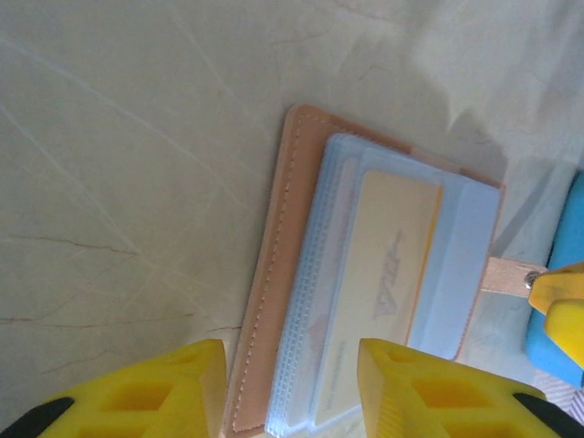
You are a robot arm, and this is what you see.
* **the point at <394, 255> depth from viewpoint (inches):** 5
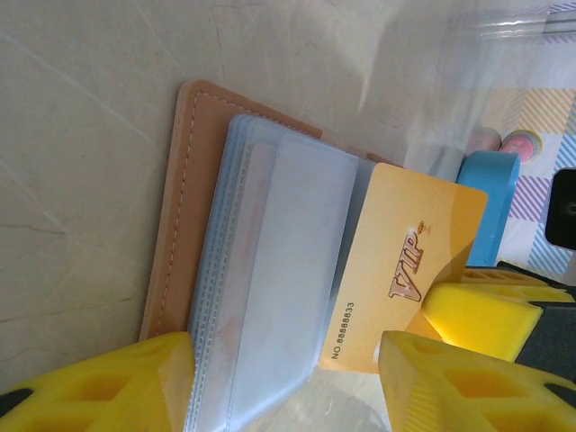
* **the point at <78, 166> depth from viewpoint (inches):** 3
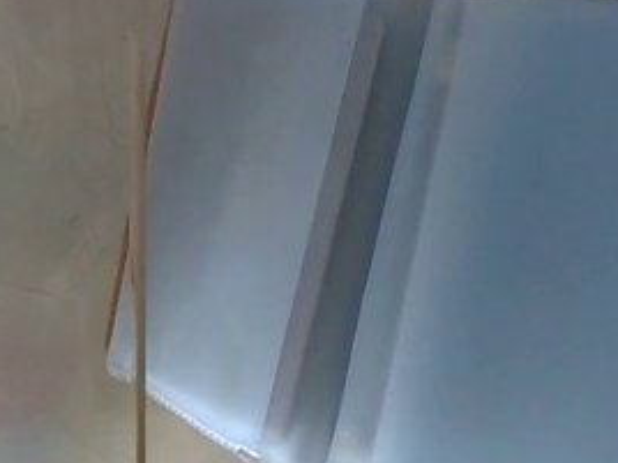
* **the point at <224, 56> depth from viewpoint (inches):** 8
